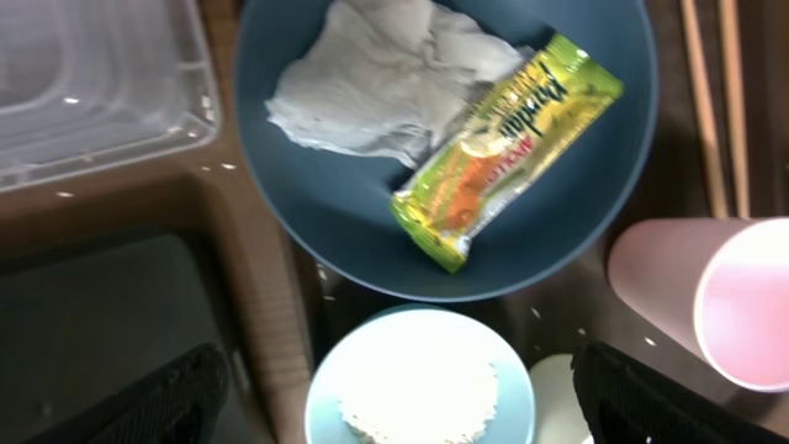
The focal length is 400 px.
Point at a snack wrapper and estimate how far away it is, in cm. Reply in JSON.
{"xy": [522, 125], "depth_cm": 21.6}
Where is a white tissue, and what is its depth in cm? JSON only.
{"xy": [371, 96], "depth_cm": 21.0}
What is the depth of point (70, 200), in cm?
23.0
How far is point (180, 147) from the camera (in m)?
0.229
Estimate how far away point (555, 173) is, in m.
0.228
